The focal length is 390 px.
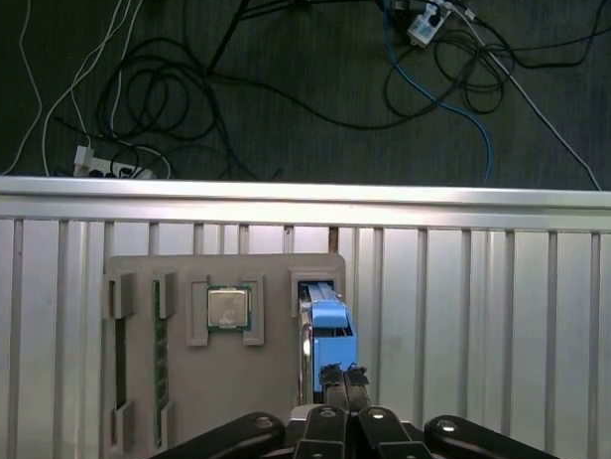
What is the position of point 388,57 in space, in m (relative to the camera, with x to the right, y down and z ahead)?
(0.251, -0.521, 1.186)

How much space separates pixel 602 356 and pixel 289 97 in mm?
1023

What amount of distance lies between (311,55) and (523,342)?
1.05 meters

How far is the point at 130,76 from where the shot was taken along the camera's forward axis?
3.884 ft

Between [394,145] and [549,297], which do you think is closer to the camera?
[549,297]

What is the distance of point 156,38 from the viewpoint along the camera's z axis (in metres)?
1.18

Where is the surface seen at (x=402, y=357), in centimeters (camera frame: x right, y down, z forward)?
(8.6, 11.3, 34.7)

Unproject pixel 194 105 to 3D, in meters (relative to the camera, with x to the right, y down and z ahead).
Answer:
(-0.333, -0.372, 1.179)

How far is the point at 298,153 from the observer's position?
117.8 cm

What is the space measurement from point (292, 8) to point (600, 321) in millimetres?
1159

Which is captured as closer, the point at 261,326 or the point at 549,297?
the point at 261,326

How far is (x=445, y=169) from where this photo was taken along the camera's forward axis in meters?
1.19

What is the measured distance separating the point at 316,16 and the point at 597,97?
896 millimetres

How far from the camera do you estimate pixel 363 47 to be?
1.18m

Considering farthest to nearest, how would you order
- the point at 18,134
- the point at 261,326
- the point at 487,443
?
the point at 18,134, the point at 261,326, the point at 487,443

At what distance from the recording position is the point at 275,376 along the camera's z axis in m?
0.34

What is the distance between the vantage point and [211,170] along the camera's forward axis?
1176mm

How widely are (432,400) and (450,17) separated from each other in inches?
47.40

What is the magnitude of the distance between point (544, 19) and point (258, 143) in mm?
954

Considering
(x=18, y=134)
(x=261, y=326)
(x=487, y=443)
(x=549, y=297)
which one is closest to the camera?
(x=487, y=443)

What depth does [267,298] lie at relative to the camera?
33.7cm

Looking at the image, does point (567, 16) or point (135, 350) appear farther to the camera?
point (567, 16)

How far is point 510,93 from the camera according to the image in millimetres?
1192
